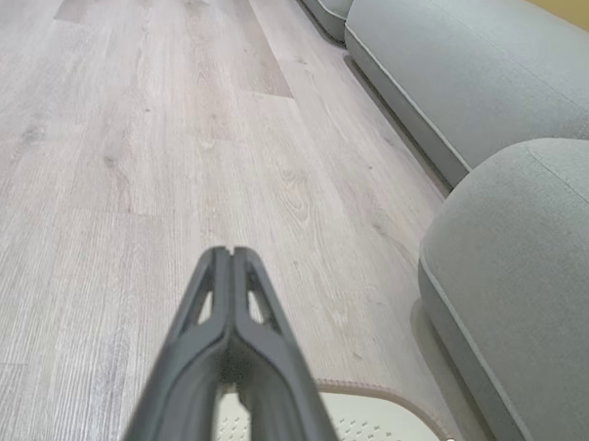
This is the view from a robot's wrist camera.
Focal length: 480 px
What's the camera depth reading for the point at (x=165, y=163)?
=> 953 millimeters
Find the distance between the point at (x=120, y=138) and the camera.
=> 976 millimeters
Out of the point at (x=112, y=14) and the point at (x=349, y=220), which one is the farther away?
=> The point at (x=112, y=14)
how far apart the point at (x=349, y=220) and the point at (x=120, y=138)
=> 507 millimeters
Tell me how far into the scene the point at (x=76, y=237) sits, measured from the camera.
=> 732 millimeters
I'm wondering how far the point at (x=334, y=330) is from the point at (x=112, y=14).
=> 1334 millimeters
Report the depth value at the point at (x=581, y=242).
=> 527 millimeters
How far off is the point at (x=334, y=330) from whoever took this picture?
=> 744 millimeters
